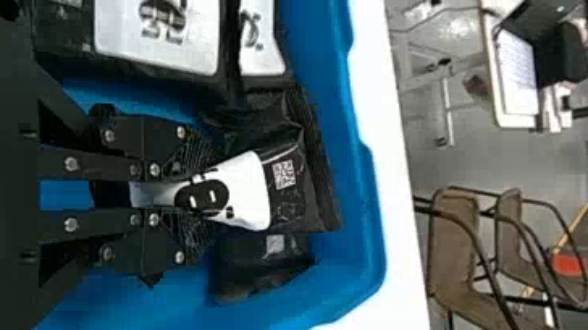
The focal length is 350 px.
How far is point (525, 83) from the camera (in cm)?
114.4
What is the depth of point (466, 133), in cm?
254.5
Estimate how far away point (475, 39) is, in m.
2.874
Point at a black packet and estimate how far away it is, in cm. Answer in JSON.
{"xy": [260, 261], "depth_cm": 27.6}
